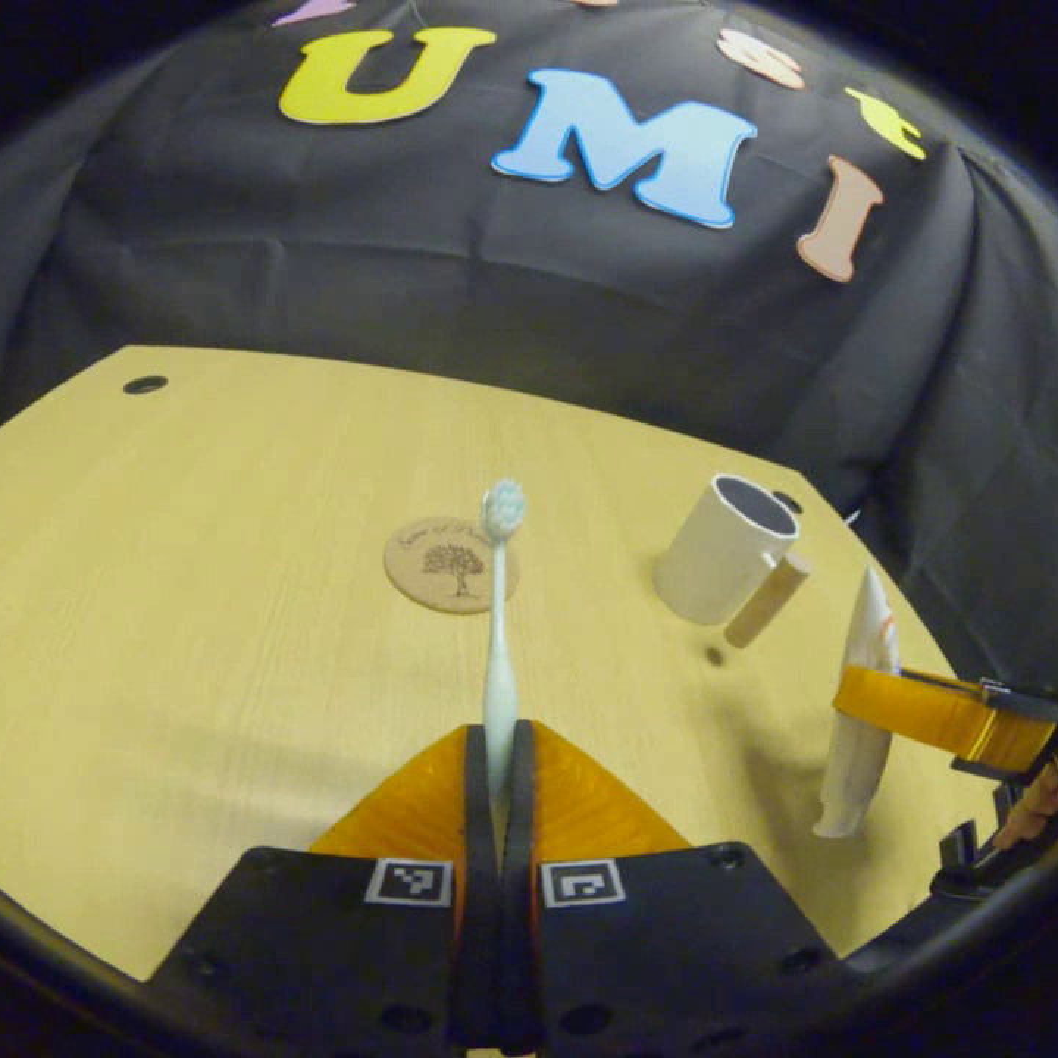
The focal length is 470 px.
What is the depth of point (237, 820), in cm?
16.0
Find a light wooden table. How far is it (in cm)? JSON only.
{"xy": [147, 617], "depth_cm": 22.9}
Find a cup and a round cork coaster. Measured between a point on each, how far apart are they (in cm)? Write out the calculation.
Cup: at (720, 547), depth ≈ 32.5 cm
Round cork coaster: at (445, 563), depth ≈ 34.4 cm
Difference across the image ≈ 20.4 cm
Depth difference = 34.4 - 32.5 = 1.9 cm
Distance = sqrt(difference across the image^2 + depth difference^2) = sqrt(20.4^2 + 1.9^2) = 20.5 cm
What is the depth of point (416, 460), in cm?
46.3
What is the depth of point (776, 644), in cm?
36.9
